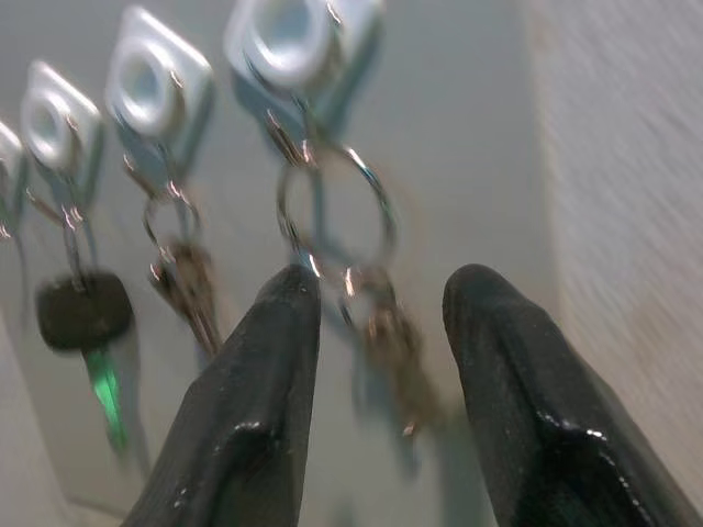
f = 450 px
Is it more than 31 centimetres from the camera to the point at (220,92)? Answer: no
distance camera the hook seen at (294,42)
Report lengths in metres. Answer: 0.123 metres
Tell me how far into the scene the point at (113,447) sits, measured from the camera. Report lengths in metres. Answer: 0.220 metres
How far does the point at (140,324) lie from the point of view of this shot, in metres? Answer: 0.190 metres
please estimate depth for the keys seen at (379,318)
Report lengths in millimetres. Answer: 131 millimetres
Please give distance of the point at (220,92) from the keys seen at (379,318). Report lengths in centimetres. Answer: 8.8 centimetres
